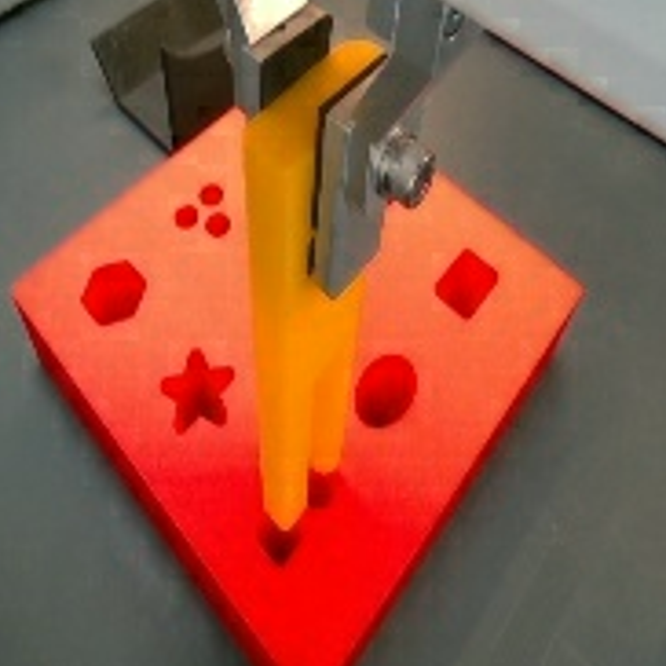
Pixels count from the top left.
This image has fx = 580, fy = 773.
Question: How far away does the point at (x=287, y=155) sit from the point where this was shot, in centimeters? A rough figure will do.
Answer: I'd say 12 centimeters.

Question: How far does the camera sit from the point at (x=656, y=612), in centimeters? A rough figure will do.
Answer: That's 30 centimeters.

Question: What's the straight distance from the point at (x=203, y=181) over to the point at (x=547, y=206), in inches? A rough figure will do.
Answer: Around 10 inches.

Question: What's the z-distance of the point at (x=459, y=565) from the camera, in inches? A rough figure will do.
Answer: Roughly 12 inches from the viewpoint.

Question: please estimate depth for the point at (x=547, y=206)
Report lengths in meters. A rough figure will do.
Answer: About 0.44 meters from the camera.

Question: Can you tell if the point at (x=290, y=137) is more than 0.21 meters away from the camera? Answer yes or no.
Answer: No.

